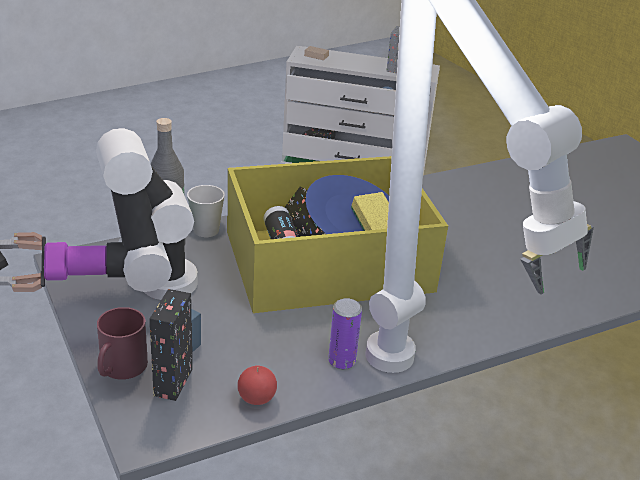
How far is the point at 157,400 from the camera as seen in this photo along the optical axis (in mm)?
1547

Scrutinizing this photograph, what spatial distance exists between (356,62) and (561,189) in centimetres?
236.4

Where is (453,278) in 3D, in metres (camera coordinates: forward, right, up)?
(1.913, 0.293, -0.084)

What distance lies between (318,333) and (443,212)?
0.572 meters

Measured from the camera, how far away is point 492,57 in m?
1.212

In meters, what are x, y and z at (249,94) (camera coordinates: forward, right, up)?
(4.611, -0.372, 0.768)

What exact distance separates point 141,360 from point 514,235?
3.129ft

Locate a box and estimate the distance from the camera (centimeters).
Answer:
[171,344], 147.6 centimeters

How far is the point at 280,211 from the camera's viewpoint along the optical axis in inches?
73.34

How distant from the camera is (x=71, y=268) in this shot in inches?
65.36

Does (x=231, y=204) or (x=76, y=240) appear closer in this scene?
(x=231, y=204)

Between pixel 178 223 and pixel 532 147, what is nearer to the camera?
pixel 532 147

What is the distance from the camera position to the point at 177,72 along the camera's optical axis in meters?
4.720

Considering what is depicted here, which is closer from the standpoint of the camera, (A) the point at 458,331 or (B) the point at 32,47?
(A) the point at 458,331

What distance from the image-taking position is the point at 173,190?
5.634 ft

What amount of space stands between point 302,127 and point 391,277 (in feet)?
7.173

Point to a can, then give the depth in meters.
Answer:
(344, 333), 1.593 meters

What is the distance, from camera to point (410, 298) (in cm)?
158.2

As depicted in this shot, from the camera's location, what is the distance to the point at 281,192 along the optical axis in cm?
197.0
